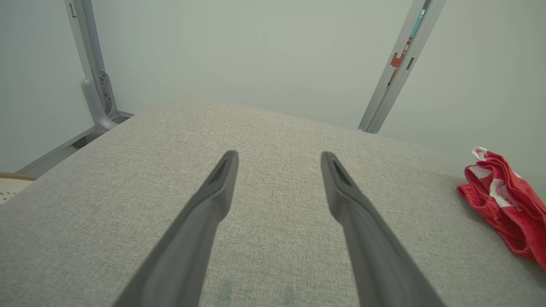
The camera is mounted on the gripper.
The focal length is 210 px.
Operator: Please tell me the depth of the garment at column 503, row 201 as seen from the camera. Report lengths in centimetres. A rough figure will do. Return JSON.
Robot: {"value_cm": 23}
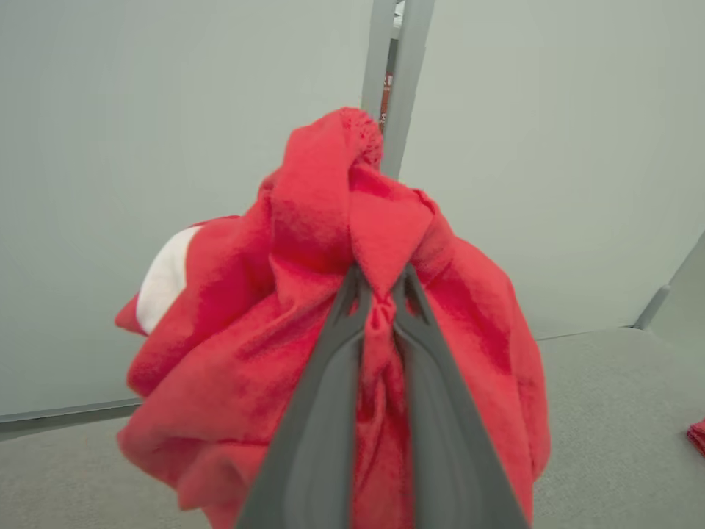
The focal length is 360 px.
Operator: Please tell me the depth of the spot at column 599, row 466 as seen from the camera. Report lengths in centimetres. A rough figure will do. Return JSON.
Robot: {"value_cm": 39}
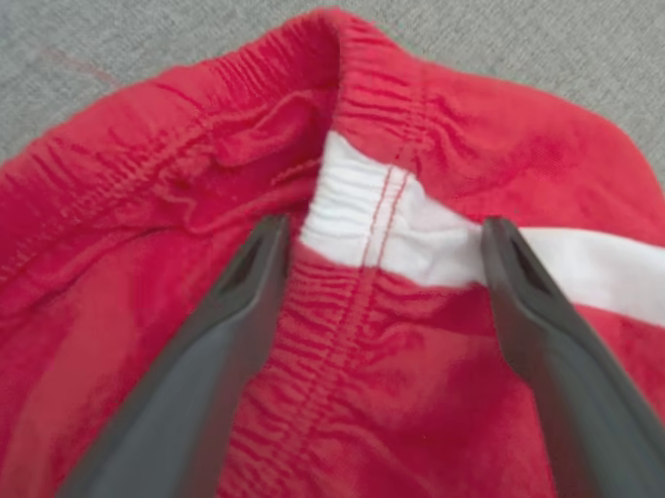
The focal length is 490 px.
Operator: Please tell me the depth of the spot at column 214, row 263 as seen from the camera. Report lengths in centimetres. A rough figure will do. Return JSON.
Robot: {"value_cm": 11}
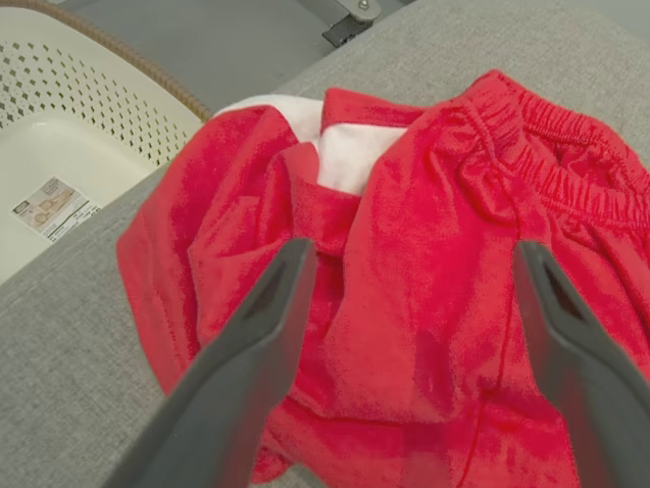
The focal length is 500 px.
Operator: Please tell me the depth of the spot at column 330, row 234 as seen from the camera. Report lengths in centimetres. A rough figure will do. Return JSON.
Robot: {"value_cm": 15}
